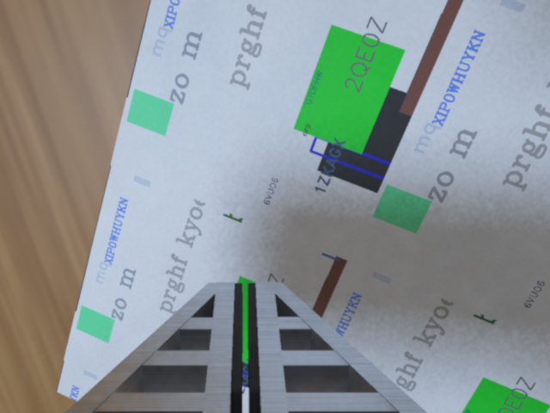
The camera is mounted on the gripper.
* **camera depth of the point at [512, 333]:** 125 mm.
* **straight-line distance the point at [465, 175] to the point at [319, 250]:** 37 mm.
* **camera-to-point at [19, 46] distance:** 126 mm.
